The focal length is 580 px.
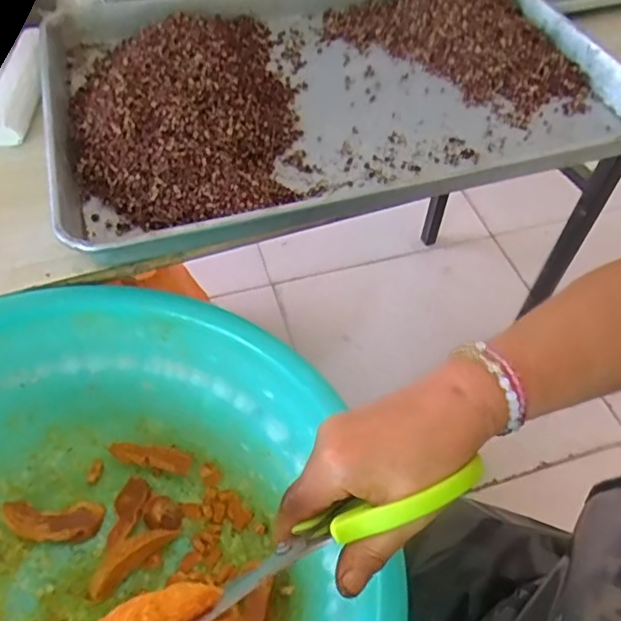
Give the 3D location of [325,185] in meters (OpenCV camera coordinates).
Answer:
(0.014, -0.121, 0.556)

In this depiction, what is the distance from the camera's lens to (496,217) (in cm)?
153.4

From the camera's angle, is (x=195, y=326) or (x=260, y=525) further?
(x=260, y=525)

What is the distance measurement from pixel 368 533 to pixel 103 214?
0.368 m

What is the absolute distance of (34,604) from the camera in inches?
19.29

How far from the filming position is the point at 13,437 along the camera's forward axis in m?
0.536

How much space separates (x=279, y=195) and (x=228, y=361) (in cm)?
15.9

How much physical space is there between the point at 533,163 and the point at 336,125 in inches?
8.15

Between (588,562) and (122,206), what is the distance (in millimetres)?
440

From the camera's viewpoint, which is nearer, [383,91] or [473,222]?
[383,91]

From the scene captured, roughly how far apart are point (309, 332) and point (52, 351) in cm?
86.6

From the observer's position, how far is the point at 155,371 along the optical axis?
21.00 inches

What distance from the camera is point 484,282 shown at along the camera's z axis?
148.9cm

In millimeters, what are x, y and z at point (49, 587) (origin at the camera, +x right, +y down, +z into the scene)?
(-219, 233, 500)

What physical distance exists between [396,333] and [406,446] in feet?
3.419

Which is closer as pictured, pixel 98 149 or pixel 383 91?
pixel 98 149

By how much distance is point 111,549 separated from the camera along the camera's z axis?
52.0 centimetres

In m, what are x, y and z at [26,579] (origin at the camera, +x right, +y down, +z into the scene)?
(-0.238, 0.225, 0.499)

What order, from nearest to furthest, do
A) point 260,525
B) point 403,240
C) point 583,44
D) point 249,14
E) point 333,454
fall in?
point 333,454 < point 260,525 < point 583,44 < point 249,14 < point 403,240

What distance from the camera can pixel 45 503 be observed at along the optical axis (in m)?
0.544

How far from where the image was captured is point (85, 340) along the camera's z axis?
0.506 m

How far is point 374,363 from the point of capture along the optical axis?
131.9 cm

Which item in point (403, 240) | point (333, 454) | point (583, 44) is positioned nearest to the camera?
point (333, 454)
